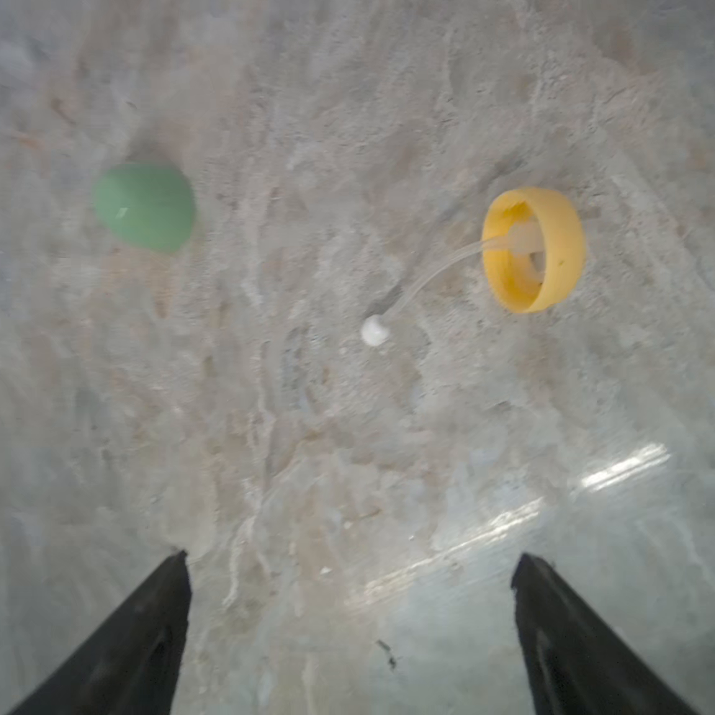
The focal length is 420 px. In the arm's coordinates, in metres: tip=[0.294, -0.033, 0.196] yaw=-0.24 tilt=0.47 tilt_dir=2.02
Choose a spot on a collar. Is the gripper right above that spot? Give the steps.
Collar: at (532, 247)
Where the gripper would land: (456, 393)
Error right in the image: about 0.043 m
Error up in the image: about 0.086 m
Image right, in the arm's axes = (cos(yaw), sin(yaw)) = (cos(-0.24), sin(-0.24)) = (0.971, -0.238)
Image up, in the arm's axes = (-sin(yaw), cos(yaw)) = (0.238, 0.971)
Move = error right * image right + error up * image up = 0.043 * (0.971, -0.238) + 0.086 * (0.238, 0.971) = (0.062, 0.073) m
New position = tip + move = (0.294, -0.033) + (0.062, 0.073) = (0.356, 0.040) m
Length of the move = sqrt(0.062^2 + 0.073^2) = 0.096 m
Lined up (within 0.02 m)? 0.096 >= 0.02, so no
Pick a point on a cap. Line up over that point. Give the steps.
Cap: at (144, 209)
Where the gripper would land: (456, 393)
Error right in the image: about -0.210 m
Error up in the image: about 0.115 m
Image right, in the arm's axes = (cos(yaw), sin(yaw)) = (cos(-0.24), sin(-0.24)) = (0.971, -0.238)
Image up, in the arm's axes = (-sin(yaw), cos(yaw)) = (0.238, 0.971)
Move = error right * image right + error up * image up = -0.210 * (0.971, -0.238) + 0.115 * (0.238, 0.971) = (-0.177, 0.162) m
New position = tip + move = (0.294, -0.033) + (-0.177, 0.162) = (0.117, 0.129) m
Length of the move = sqrt((-0.177)^2 + 0.162^2) = 0.240 m
Lined up before moving (within 0.02 m)? 0.240 >= 0.02, so no
